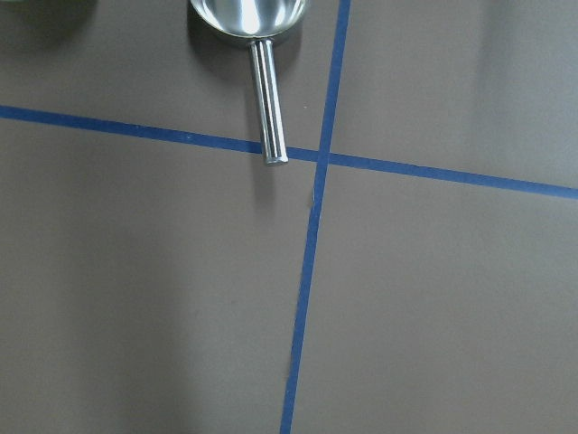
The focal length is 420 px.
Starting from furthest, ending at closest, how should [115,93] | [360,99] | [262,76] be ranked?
[360,99] → [115,93] → [262,76]

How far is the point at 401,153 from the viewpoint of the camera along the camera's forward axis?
383 mm

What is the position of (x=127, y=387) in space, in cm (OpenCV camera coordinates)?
(-14.1, 14.9, 36.3)

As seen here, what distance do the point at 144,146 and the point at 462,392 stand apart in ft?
1.23

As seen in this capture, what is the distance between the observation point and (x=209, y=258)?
36.6cm

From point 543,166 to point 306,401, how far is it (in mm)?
317

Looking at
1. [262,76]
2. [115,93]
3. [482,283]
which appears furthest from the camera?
[482,283]

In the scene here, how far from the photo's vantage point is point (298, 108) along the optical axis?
36.9 centimetres

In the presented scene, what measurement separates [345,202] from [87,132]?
22.9 cm

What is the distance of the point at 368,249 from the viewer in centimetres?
38.4

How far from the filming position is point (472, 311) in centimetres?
40.1

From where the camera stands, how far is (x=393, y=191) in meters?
0.38

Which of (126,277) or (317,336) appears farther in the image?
(317,336)

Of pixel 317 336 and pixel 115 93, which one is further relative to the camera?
pixel 317 336

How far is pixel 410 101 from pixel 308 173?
4.52 inches

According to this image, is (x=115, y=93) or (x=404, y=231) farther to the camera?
(x=404, y=231)

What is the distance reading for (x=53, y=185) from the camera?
1.136 ft

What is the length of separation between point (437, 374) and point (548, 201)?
200 mm

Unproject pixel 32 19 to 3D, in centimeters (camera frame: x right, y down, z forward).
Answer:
(-20.9, -15.9, 33.7)

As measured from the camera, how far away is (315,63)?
1.209ft

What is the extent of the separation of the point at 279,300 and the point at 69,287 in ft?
0.59

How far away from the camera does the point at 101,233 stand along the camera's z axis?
353mm

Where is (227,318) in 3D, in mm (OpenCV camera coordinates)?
(-56, 92, 371)
